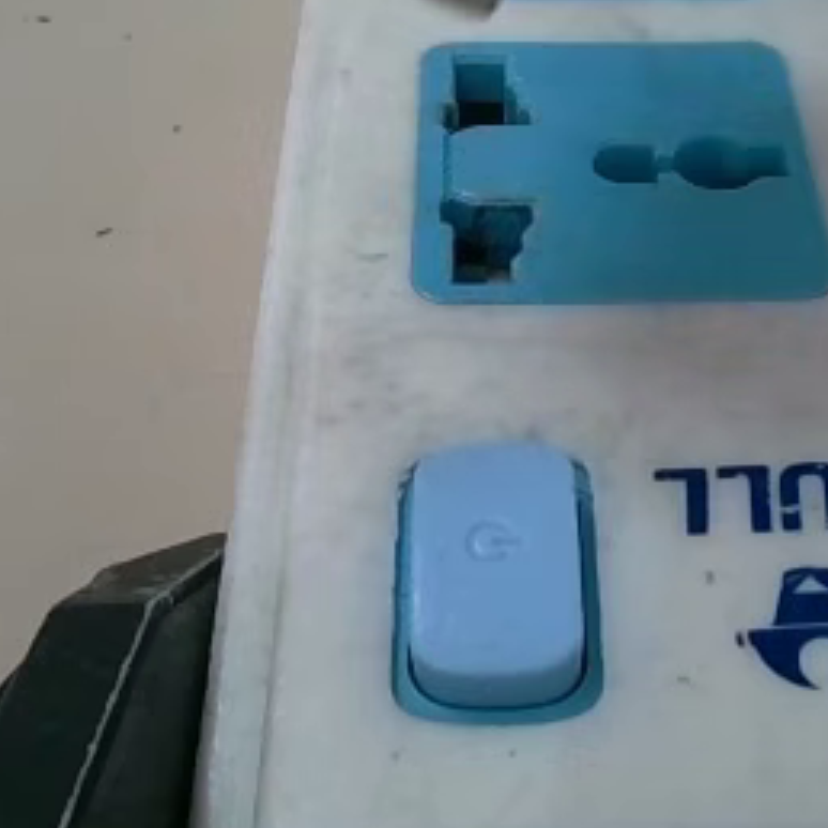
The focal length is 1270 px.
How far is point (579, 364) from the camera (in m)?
0.090
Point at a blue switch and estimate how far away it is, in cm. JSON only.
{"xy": [489, 553], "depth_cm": 7.8}
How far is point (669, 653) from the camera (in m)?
0.076
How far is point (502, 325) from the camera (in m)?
0.092
